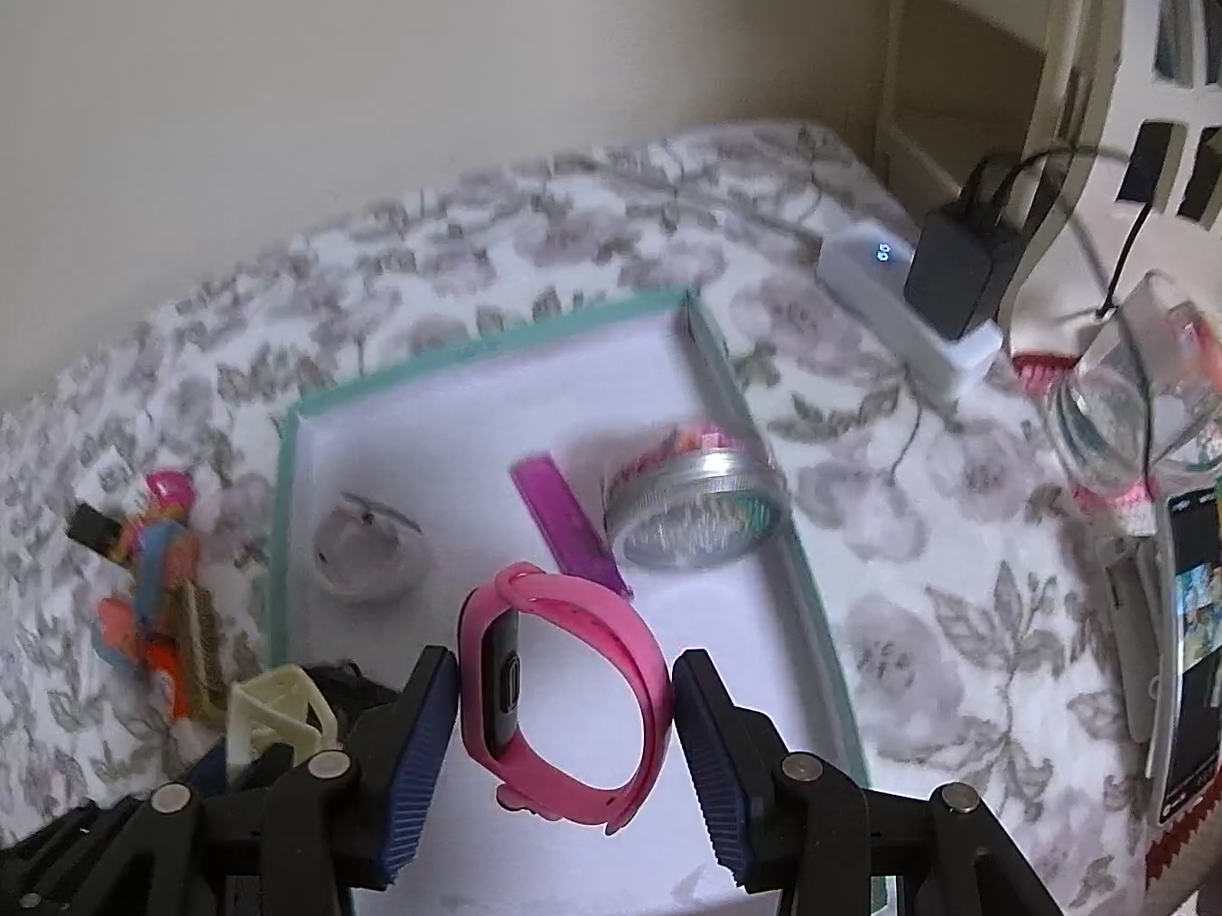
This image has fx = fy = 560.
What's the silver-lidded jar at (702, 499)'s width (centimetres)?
~6.4 cm

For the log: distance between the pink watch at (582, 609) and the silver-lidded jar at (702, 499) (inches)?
~3.3 in

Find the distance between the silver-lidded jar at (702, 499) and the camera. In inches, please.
~7.0 in

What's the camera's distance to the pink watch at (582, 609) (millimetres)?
~111 mm

